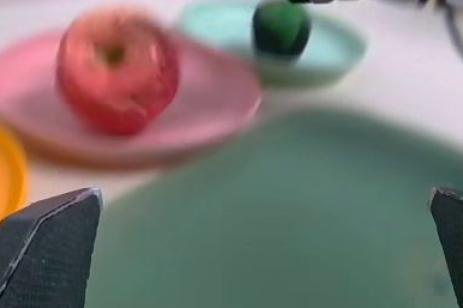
- Would turning the camera right reduce the error in centring the mint green plate at [343, 53]?
= yes
- Which direction of camera yaw, right or left, would bring the mint green plate at [343, 53] closer to the middle of the image?
= right
